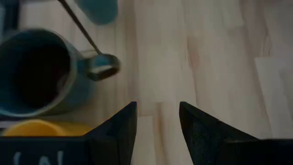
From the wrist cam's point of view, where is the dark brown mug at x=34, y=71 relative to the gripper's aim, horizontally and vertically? 0.16 m left and 0.00 m up in the gripper's frame.
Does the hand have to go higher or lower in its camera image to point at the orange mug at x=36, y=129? Looks like down.
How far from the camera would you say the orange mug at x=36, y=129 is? That's 0.17 m.
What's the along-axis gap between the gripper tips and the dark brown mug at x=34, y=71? 0.09 m along the approach axis.
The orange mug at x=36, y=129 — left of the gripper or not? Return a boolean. True
